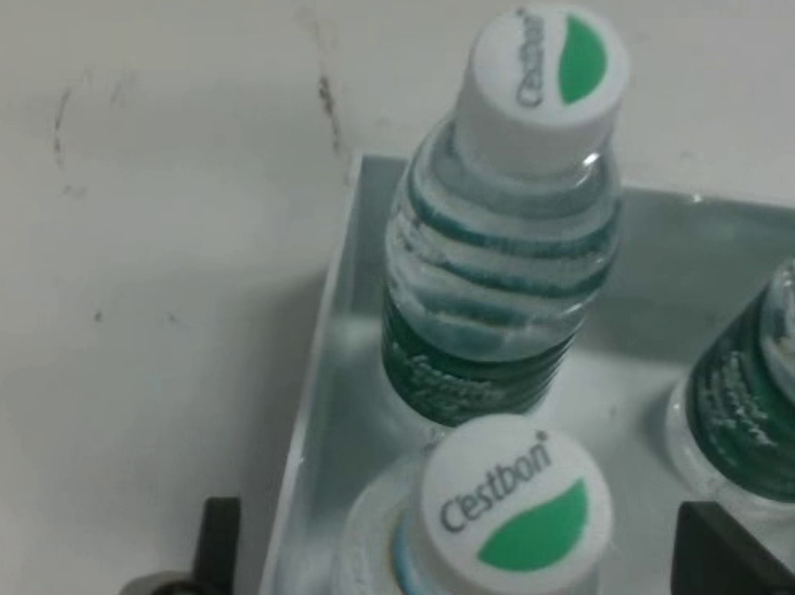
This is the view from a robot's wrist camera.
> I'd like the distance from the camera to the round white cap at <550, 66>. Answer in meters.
approximately 0.197 m
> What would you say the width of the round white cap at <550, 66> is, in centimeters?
approximately 3.1 cm
